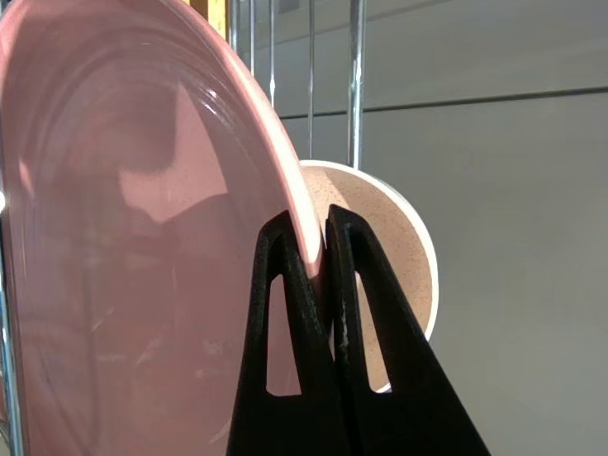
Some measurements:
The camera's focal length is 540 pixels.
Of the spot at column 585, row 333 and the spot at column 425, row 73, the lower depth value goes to the spot at column 585, row 333.
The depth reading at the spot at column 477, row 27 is 364 mm.
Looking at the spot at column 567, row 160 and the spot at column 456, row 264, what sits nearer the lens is the spot at column 567, row 160.
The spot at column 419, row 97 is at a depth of 400 mm.
